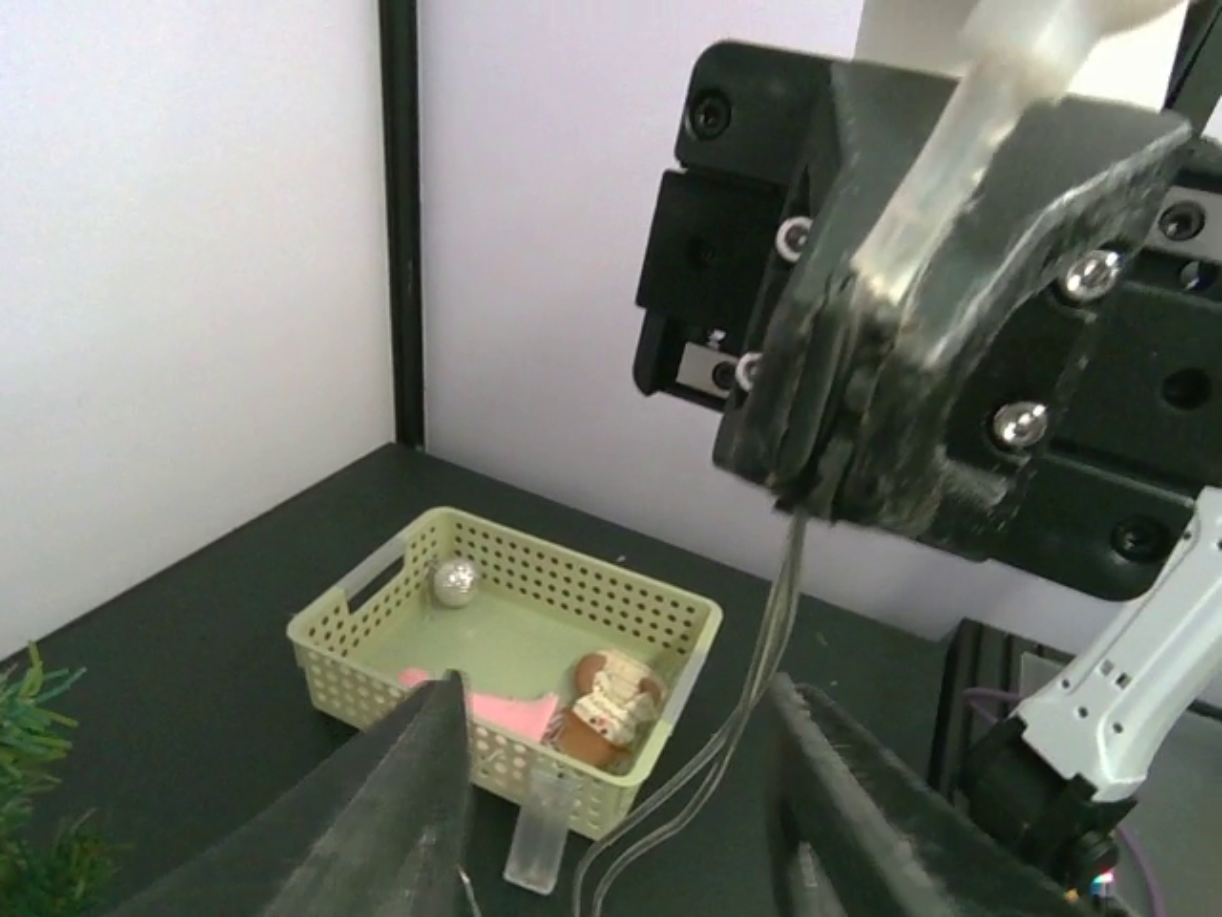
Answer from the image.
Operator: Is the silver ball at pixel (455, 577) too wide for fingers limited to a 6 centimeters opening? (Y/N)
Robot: N
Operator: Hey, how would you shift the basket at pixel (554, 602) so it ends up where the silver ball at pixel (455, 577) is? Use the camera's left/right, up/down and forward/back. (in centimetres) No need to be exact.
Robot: left 9, then up 3, then back 1
